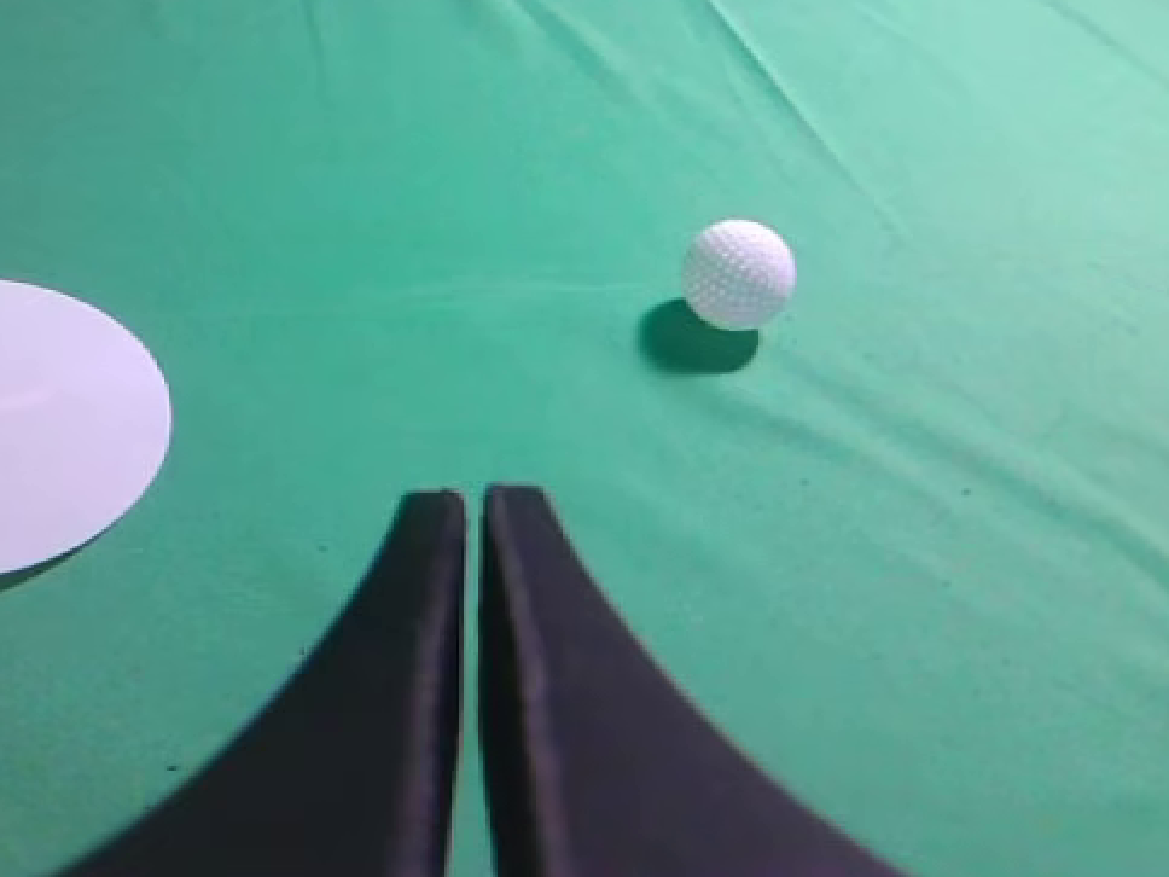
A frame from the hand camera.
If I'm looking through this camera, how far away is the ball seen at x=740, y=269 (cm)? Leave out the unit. 41.2
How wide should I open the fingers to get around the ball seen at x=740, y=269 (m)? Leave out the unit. 0.037
